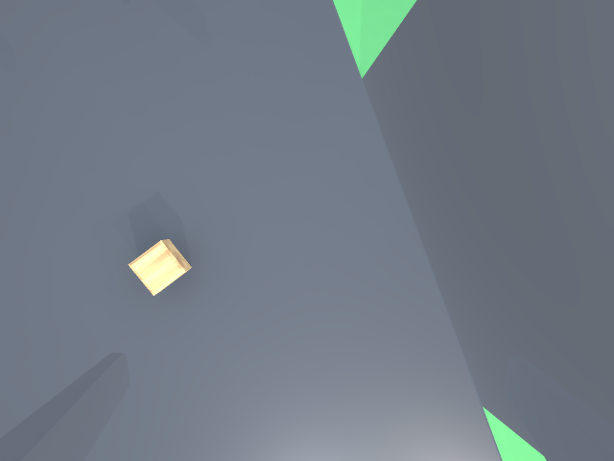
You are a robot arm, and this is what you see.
Question: need to line the fingers up with the block near (159, 266), which way, left or right?
Answer: I'd say left.

Question: How far left or right, up or down, and forward or back must the fingertips move to reach the spot at (101, 133)? In cm, please. No need to be exact.
Answer: Shift 12 cm to the left, 6 cm up and 13 cm forward.

Question: The spot at (125, 26), relative to the gripper: left side or right side?
Answer: Left, I think.

Question: sideways + vertical offset from gripper axis to the spot at (329, 98)
In cm, please. No need to be exact.
Answer: Shift 1 cm to the right and 8 cm up.

Question: Up-down offset from the TCP line to the spot at (125, 26), per the wrist camera? In cm, please. No need to be exact.
Answer: Moving 12 cm up aligns it.

